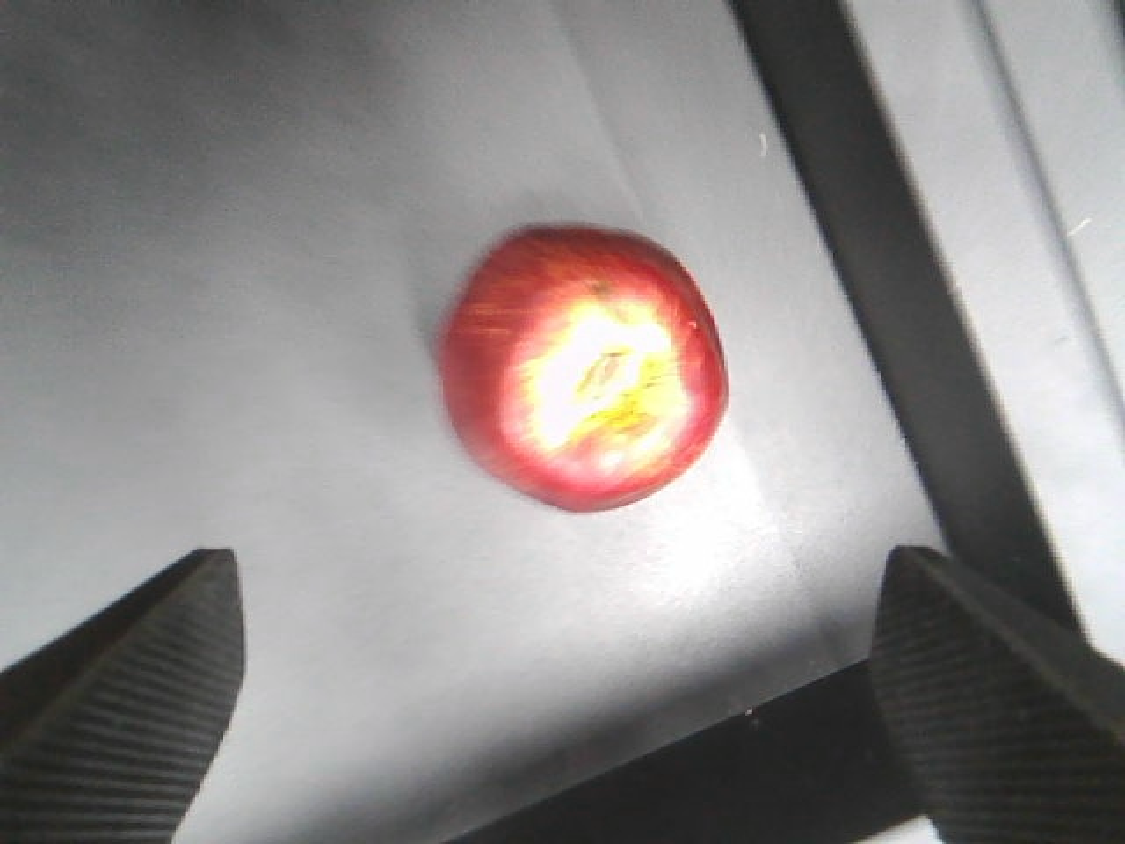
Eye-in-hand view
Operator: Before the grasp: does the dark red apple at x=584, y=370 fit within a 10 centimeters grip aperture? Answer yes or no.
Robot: yes
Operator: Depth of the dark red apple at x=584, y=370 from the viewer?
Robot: 187 millimeters
